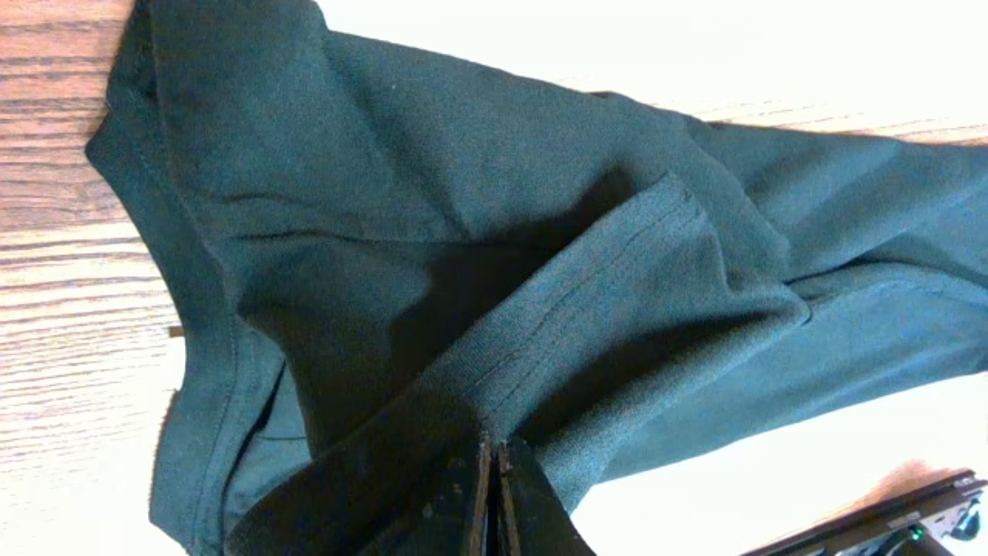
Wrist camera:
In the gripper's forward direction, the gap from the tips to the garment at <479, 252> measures 11.9cm.
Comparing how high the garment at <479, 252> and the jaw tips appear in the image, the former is higher.
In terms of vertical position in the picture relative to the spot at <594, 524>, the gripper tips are further up.
